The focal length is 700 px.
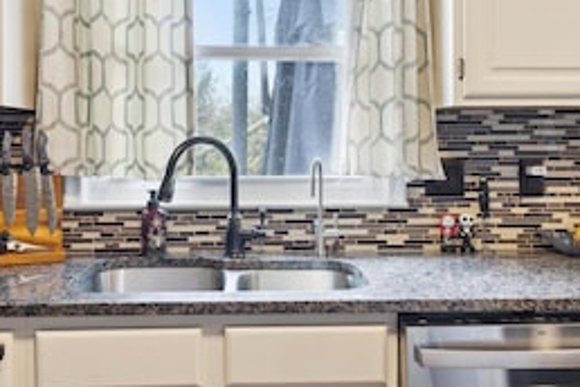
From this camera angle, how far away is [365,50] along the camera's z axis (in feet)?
7.17

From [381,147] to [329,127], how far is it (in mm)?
221

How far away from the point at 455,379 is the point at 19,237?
128 cm

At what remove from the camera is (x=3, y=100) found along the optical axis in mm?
1902

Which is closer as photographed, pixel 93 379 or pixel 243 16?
pixel 93 379

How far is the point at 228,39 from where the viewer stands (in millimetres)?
2290

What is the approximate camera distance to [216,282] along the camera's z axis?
7.00 ft

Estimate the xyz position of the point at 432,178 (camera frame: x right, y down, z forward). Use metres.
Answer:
(0.45, -0.05, 2.22)

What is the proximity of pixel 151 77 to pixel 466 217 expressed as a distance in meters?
1.08

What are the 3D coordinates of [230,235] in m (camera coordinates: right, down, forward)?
(-0.18, 0.12, 2.12)

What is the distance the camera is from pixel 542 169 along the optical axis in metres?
2.28

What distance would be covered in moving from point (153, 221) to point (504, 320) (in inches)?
41.5

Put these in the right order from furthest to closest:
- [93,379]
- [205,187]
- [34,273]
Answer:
[205,187]
[34,273]
[93,379]

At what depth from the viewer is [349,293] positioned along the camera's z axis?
1.65 meters

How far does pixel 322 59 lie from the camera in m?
2.30

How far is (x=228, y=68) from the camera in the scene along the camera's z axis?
231cm

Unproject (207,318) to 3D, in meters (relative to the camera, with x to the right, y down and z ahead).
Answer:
(-0.19, 0.28, 1.60)

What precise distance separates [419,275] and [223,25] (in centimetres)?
103

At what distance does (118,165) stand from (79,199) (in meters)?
0.19

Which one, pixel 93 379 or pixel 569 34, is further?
pixel 569 34

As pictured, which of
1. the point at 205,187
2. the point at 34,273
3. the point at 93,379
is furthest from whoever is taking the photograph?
the point at 205,187

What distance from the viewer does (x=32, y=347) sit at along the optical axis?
157 centimetres
